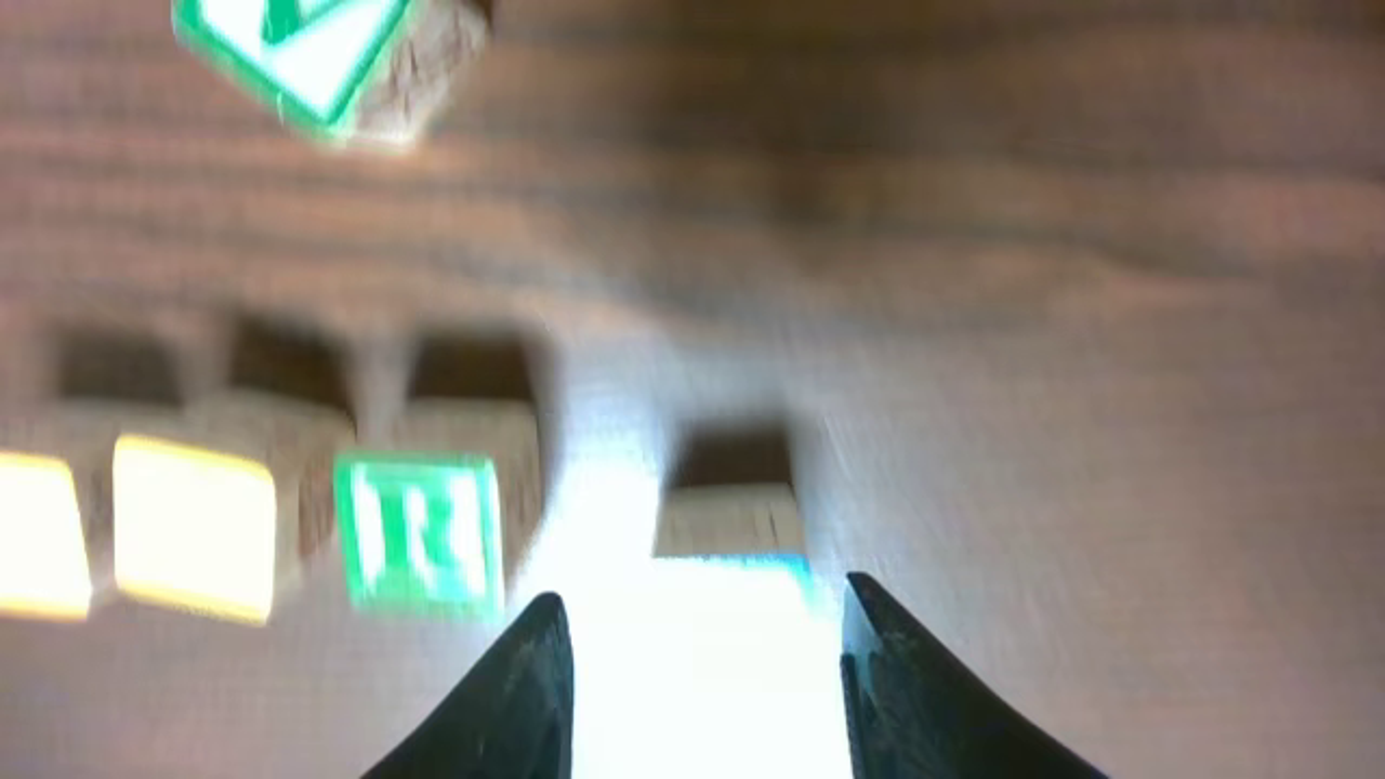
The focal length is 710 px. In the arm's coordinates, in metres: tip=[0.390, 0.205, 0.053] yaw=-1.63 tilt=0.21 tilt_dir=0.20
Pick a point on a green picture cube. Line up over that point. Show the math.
Green picture cube: pixel (416, 498)
Where the gripper would land: (696, 528)
Offset right in the picture ≈ -0.050 m
Offset up in the picture ≈ 0.008 m
Picture right, in the arm's axes = (cos(yaw), sin(yaw)) = (cos(-1.63), sin(-1.63)) = (-0.059, -0.998)
Picture up, in the arm's axes = (-sin(yaw), cos(yaw)) = (0.998, -0.059)
Move = offset right × picture right + offset up × picture up = -0.050 × (-0.059, -0.998) + 0.008 × (0.998, -0.059) = (0.011, 0.049) m
New position = tip + move = (0.390, 0.205) + (0.011, 0.049) = (0.401, 0.254) m
Distance to move = √(0.011² + 0.049²) = 0.050 m
Lined up before moving (within 0.02 m)? 0.050 ≥ 0.02, so no
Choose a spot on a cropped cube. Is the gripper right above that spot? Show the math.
Cropped cube: pixel (353, 63)
Where the gripper would land: (696, 528)
Offset right in the picture ≈ -0.053 m
Offset up in the picture ≈ 0.079 m
Picture right, in the arm's axes = (cos(yaw), sin(yaw)) = (cos(-1.63), sin(-1.63)) = (-0.059, -0.998)
Picture up, in the arm's axes = (-sin(yaw), cos(yaw)) = (0.998, -0.059)
Move = offset right × picture right + offset up × picture up = -0.053 × (-0.059, -0.998) + 0.079 × (0.998, -0.059) = (0.082, 0.048) m
New position = tip + move = (0.390, 0.205) + (0.082, 0.048) = (0.472, 0.253) m
Distance to move = √(0.082² + 0.048²) = 0.095 m
Lined up (within 0.02 m)? 0.095 ≥ 0.02, so no
